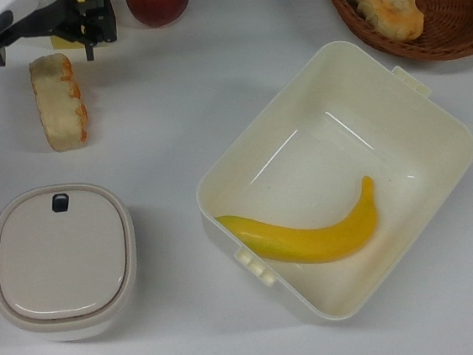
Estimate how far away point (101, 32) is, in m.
0.744
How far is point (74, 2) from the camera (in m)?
0.717
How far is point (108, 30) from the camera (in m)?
0.742
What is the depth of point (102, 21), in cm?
72.2
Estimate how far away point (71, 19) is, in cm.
71.6
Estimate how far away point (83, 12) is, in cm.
71.8
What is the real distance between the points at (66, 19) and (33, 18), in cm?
6.3
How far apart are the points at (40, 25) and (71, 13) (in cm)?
4.6
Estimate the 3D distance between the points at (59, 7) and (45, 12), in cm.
1.6
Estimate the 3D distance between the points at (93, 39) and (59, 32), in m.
0.046
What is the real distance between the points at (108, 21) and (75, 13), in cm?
3.4
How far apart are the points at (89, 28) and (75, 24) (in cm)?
2.1
